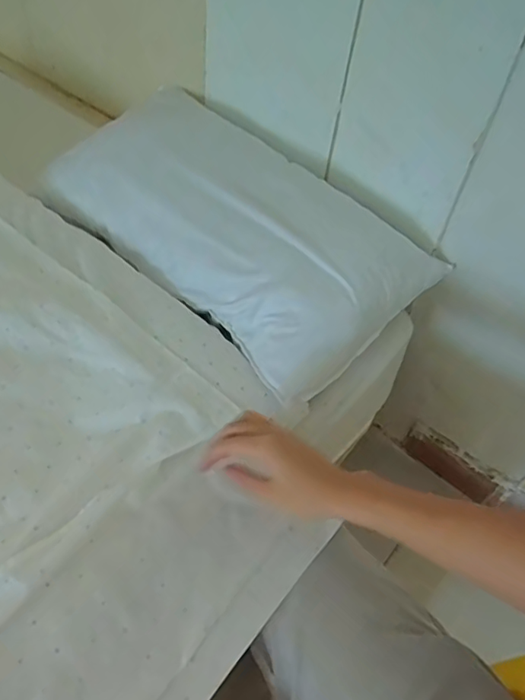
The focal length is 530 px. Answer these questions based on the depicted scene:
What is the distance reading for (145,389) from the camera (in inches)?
26.07

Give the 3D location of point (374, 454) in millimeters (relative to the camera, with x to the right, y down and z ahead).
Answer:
(294, 274, 1397)

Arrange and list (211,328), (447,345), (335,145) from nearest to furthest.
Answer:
(211,328) → (335,145) → (447,345)

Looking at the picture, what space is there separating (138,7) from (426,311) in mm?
917

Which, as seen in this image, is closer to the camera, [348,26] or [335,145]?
[348,26]

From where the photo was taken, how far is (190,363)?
700mm

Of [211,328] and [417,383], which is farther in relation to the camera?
[417,383]

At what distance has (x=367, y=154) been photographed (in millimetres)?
910

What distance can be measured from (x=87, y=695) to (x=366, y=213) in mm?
756

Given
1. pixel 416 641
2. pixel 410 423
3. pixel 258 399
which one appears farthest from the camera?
pixel 410 423

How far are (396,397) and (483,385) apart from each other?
0.216 meters

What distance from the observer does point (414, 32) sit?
782mm

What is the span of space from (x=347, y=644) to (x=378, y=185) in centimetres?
72.2

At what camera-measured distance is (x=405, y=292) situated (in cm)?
82.7

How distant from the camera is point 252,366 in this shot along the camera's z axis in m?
0.721

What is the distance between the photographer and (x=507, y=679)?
20.37 inches

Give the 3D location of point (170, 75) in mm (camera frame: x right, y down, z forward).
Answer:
(-210, -624, 1212)

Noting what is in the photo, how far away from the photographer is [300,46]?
2.823 ft

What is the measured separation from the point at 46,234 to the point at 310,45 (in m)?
0.511

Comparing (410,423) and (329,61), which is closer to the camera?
(329,61)

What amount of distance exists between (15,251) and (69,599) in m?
0.496

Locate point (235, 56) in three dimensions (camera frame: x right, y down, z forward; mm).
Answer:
(-49, -537, 975)

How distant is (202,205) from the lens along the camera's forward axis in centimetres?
80.1
